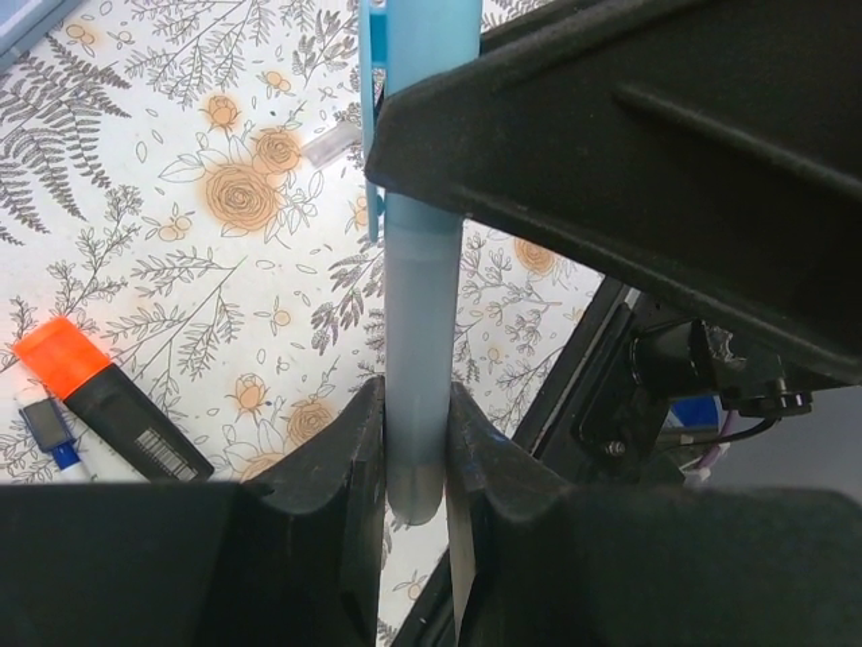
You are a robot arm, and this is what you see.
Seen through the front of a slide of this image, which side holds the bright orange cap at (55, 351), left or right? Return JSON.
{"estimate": "left"}
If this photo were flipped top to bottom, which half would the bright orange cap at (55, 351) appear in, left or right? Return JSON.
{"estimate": "left"}
